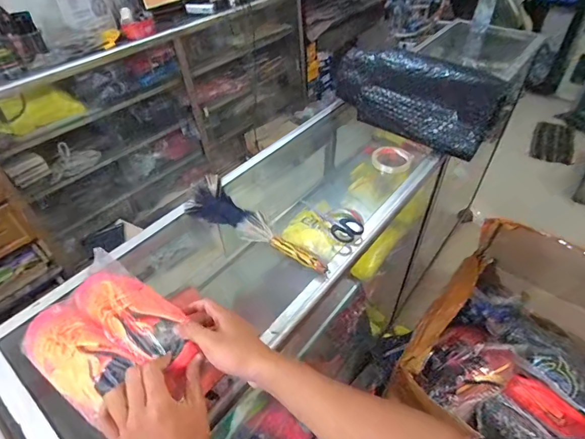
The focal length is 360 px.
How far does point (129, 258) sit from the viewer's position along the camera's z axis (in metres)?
1.849

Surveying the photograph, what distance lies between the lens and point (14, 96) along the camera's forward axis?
143.7 centimetres

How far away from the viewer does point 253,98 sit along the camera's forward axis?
243.7 centimetres

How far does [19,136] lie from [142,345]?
145.6 centimetres

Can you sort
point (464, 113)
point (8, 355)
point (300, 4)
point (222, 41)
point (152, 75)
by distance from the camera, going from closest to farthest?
point (8, 355) < point (464, 113) < point (152, 75) < point (222, 41) < point (300, 4)

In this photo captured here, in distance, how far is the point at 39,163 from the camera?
156.0 centimetres

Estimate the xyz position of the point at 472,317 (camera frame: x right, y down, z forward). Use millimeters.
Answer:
(467, 254, 935)

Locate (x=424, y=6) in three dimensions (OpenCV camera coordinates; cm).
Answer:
(83.9, -134.7, 228.6)

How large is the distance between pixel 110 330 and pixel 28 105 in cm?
144.9

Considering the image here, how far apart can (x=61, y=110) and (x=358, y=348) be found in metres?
1.591

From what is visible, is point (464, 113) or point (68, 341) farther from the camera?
point (464, 113)

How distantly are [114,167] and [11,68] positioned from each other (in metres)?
0.600

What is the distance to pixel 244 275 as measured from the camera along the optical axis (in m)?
1.229

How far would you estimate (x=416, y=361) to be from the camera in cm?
77.3

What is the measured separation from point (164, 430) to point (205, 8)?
2.123m

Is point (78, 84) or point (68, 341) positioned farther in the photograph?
point (78, 84)

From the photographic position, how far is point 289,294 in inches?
47.57

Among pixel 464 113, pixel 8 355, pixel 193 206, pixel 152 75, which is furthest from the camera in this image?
pixel 152 75

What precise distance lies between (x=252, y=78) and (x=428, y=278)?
5.413ft

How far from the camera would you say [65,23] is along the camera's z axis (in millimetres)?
1749

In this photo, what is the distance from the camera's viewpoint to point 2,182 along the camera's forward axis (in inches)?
55.45

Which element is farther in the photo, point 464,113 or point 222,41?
point 222,41

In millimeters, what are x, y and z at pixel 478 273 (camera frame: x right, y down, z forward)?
(499, 144, 965)
